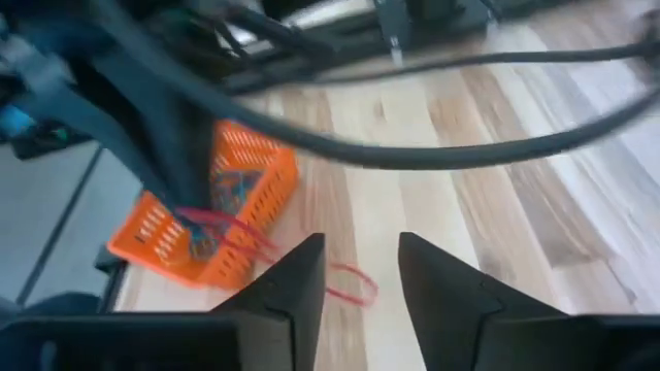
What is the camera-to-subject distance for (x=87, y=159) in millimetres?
2123

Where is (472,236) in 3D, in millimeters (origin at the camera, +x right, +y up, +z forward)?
(106, -36, 250)

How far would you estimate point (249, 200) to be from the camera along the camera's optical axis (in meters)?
0.261

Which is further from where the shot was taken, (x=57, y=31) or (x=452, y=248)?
(x=452, y=248)

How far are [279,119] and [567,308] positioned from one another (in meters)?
0.325

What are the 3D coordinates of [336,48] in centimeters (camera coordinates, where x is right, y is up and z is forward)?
(0.7, 16.9, 40.3)

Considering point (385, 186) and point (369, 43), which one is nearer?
point (385, 186)

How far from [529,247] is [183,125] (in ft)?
0.762

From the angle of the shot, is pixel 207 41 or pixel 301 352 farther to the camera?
pixel 207 41

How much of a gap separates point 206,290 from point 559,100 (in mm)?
355

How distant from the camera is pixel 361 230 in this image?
0.280 metres

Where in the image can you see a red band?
(351,285)

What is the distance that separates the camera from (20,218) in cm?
194.7

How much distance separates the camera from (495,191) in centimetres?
26.5

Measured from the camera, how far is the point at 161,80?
0.423 ft

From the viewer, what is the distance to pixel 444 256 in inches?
3.43

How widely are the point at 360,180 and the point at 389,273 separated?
9.4 cm

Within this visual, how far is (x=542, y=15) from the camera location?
36.9 cm
